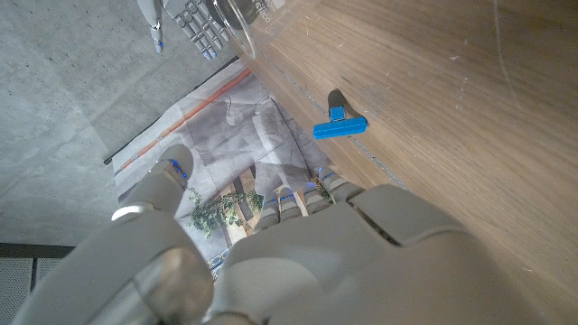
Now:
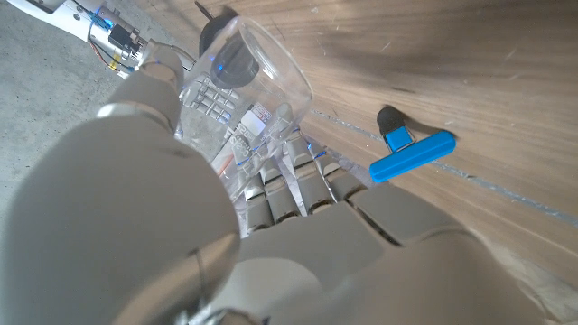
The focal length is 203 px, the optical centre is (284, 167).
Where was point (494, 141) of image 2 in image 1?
[382, 129]
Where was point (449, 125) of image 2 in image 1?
[365, 113]
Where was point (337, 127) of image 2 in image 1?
[304, 100]
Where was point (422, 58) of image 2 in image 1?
[356, 61]
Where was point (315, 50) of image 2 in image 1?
[302, 27]
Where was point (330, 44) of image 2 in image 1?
[312, 28]
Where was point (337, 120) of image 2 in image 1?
[305, 93]
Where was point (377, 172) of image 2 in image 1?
[317, 131]
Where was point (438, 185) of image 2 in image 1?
[358, 165]
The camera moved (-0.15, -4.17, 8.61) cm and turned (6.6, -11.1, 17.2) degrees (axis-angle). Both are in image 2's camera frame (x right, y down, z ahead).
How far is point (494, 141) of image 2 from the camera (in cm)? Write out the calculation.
Match in image 1: (382, 129)
Lens distortion: small
Corrected for the turn = (382, 129) rotated by (-6.6, 11.1, -17.2) degrees = (418, 114)
Parallax in x = 418 - 494 = -76 px
Pixels from centre = 418 - 284 = 134 px
Depth = (focal length · move right - pixels from centre · move ahead) / parallax = (203 · (-0.15) - 134 · 8.61) / (-76) = (-30.45 - 1153.74) / (-76) = -1184.19 / (-76) = 15.6 cm
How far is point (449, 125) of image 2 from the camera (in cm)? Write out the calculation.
Match in image 1: (365, 113)
Lens distortion: small
Corrected for the turn = (365, 113) rotated by (-6.6, 11.1, -17.2) degrees = (393, 105)
Parallax in x = 393 - 449 = -56 px
Pixels from centre = 393 - 284 = 109 px
Depth = (focal length · move right - pixels from centre · move ahead) / parallax = (203 · (-0.15) - 109 · 8.61) / (-56) = (-30.45 - 938.49) / (-56) = -968.94 / (-56) = 17.3 cm
